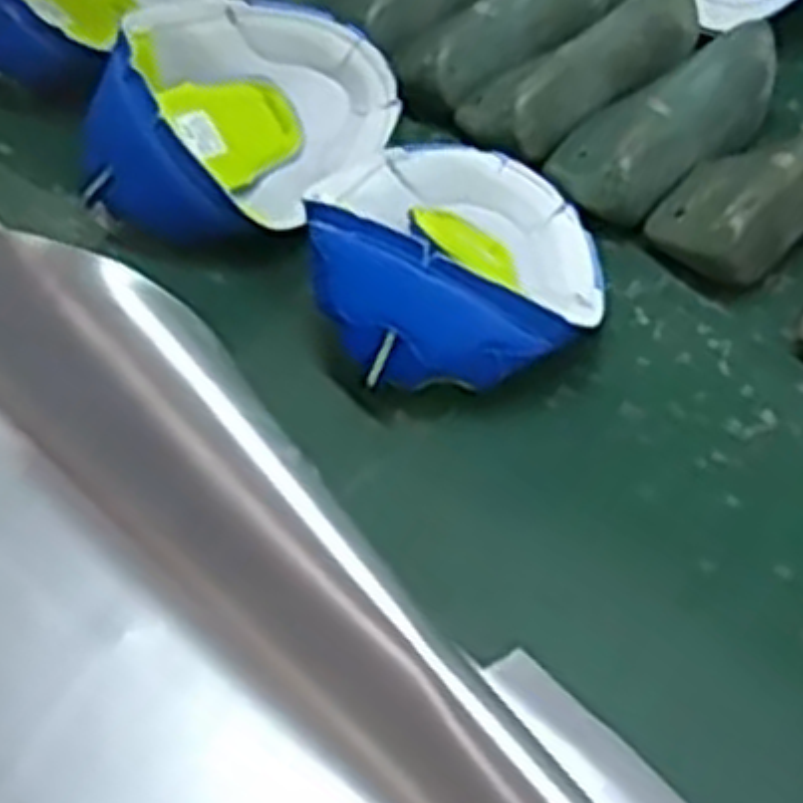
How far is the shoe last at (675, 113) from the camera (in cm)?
98.5
